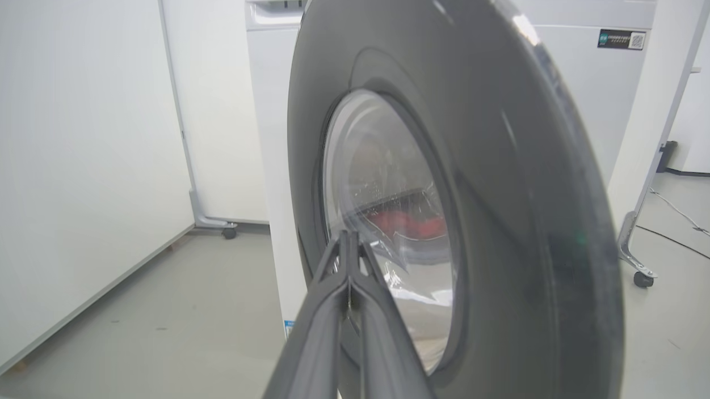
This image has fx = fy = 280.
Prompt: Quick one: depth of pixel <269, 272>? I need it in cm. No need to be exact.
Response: 101 centimetres

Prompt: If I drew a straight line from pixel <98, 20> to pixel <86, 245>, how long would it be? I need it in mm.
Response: 629 millimetres

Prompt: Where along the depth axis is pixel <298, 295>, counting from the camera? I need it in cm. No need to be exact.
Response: 56 centimetres

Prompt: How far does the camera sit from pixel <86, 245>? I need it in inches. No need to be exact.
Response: 29 inches

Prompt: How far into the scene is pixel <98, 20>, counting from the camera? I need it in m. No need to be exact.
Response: 0.74 metres

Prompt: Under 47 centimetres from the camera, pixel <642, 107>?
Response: no

